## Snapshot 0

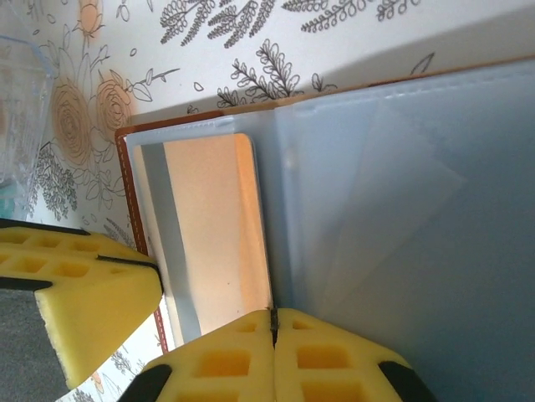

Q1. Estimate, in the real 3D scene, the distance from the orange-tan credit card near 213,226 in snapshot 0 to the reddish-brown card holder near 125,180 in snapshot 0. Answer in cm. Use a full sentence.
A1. The orange-tan credit card near 213,226 in snapshot 0 and the reddish-brown card holder near 125,180 in snapshot 0 sit about 5.7 centimetres from each other.

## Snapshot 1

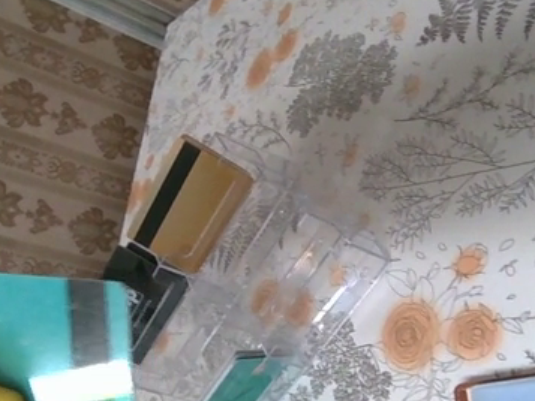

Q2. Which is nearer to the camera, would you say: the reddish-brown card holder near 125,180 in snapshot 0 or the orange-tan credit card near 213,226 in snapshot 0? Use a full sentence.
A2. Measured from the camera, the closer of the reddish-brown card holder near 125,180 in snapshot 0 and the orange-tan credit card near 213,226 in snapshot 0 is the orange-tan credit card.

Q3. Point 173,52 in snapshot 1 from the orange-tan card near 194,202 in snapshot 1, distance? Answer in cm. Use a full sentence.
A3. The direct distance between point 173,52 in snapshot 1 and the orange-tan card near 194,202 in snapshot 1 works out to 45.3 centimetres.

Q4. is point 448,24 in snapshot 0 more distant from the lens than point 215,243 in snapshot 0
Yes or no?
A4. No

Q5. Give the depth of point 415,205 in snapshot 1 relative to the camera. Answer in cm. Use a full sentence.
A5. The camera sees point 415,205 in snapshot 1 at a depth of 36.3 centimetres.

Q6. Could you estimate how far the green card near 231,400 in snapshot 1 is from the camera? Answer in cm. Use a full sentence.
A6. The depth at the green card near 231,400 in snapshot 1 is 40.4 centimetres.

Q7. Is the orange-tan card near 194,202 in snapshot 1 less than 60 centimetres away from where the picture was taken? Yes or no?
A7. Yes

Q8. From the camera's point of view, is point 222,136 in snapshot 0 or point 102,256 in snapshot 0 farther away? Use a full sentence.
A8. Comparing how far point 102,256 in snapshot 0 and point 222,136 in snapshot 0 are from the camera, the farther is point 102,256 in snapshot 0.

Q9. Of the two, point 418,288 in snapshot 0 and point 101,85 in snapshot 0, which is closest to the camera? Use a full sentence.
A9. Of point 418,288 in snapshot 0 and point 101,85 in snapshot 0, the one in front from the camera's view is point 418,288 in snapshot 0.

